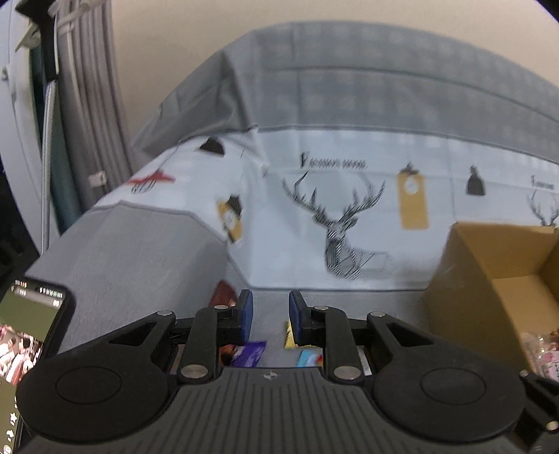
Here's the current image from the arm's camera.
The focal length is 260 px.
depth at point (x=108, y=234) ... 0.22 m.
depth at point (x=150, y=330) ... 0.08 m.
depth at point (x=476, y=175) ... 0.43 m.
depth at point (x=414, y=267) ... 0.40 m.
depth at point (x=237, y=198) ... 0.39 m.
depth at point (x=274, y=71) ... 0.46 m.
